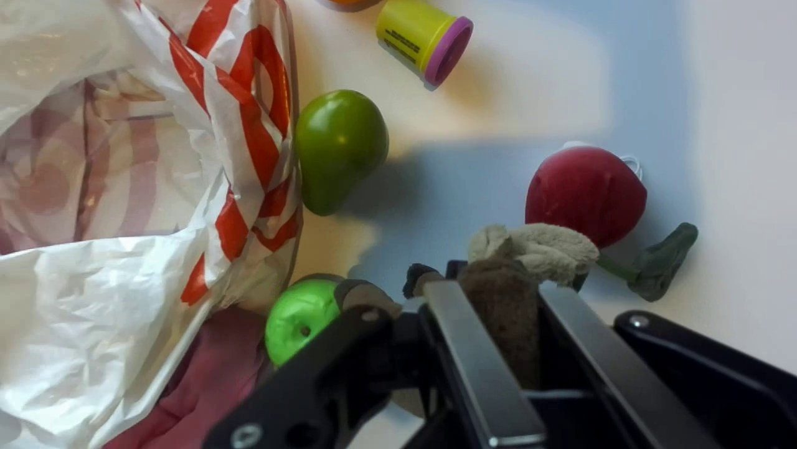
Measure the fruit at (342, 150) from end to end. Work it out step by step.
Actual size ~ 7.2 cm
Opposite edges: (333, 92), (349, 192)
Size in pixels = sqrt((349 - 333)**2 + (192 - 92)**2) = 101 px
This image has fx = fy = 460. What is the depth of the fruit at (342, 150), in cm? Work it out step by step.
Depth = focal length * actual size / size in pixels = 460 * 7.2 / 101 = 32.8 cm
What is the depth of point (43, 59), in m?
0.310
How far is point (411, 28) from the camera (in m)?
0.310
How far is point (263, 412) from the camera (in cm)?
8.3
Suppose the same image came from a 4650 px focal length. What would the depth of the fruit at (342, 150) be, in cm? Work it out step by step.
Depth = focal length * actual size / size in pixels = 4650 * 7.2 / 101 = 331.5 cm
